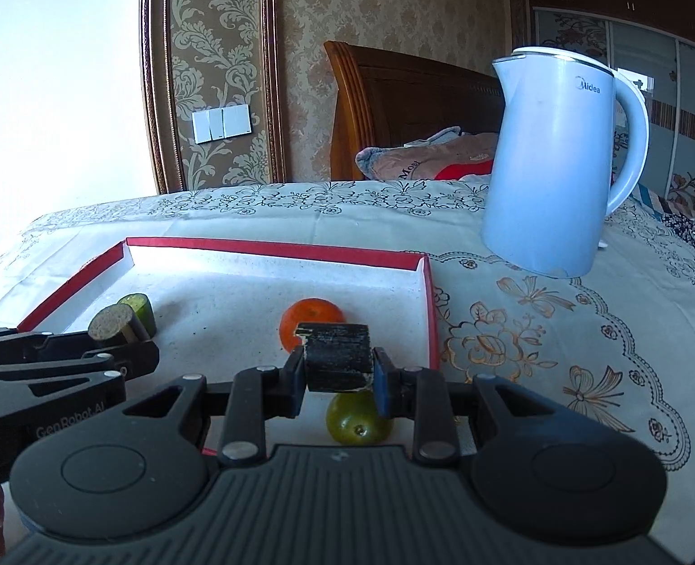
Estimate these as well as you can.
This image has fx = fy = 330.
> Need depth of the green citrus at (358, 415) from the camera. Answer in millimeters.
The camera is 149 mm from the green citrus at (358, 415).
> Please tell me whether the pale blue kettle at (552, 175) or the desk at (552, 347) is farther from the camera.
The pale blue kettle, by depth.
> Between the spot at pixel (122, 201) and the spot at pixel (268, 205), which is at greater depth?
The spot at pixel (122, 201) is further.
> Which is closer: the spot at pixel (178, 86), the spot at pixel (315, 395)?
I'd say the spot at pixel (315, 395).
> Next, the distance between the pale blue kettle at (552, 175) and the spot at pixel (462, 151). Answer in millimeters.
About 1041 mm apart.
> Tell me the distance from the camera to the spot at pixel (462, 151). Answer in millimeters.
1197 mm.
